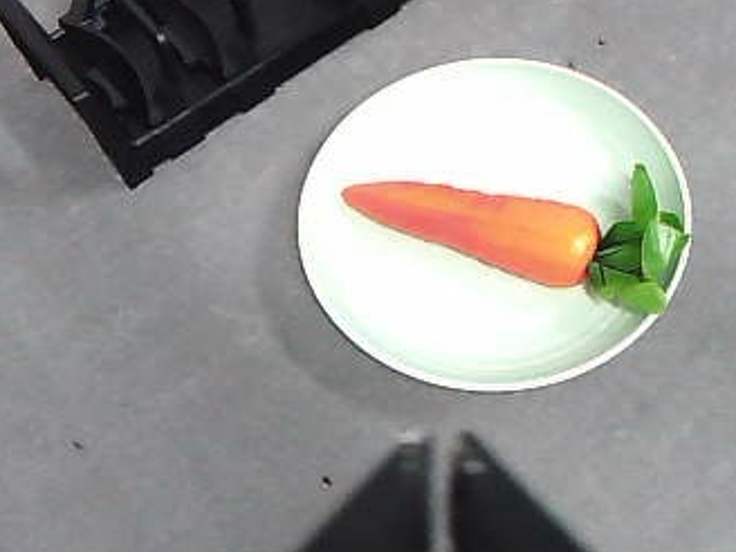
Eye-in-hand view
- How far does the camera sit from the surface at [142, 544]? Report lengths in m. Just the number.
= 0.484
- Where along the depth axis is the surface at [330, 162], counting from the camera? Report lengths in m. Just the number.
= 0.562
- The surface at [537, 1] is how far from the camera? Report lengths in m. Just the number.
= 0.615
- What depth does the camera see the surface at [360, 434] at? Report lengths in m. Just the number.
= 0.497
